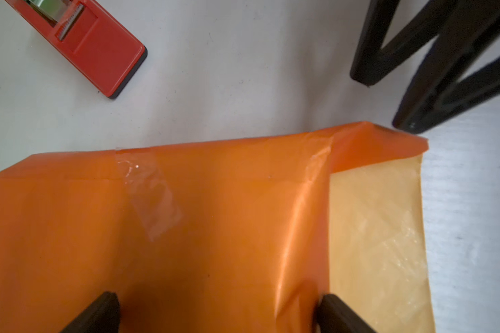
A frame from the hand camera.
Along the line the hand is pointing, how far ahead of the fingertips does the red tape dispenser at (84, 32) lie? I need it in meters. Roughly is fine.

roughly 0.16 meters

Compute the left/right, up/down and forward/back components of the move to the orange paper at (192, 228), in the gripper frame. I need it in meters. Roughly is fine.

left: 0.01 meters; up: 0.03 meters; forward: 0.02 meters

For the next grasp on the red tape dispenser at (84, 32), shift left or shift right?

left

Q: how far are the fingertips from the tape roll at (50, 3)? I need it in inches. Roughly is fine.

roughly 11 inches

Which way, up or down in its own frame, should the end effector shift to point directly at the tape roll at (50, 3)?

up

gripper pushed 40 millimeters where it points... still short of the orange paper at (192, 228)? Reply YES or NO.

NO

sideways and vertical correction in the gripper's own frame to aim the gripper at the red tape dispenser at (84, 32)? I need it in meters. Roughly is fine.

left: 0.11 meters; up: 0.11 meters

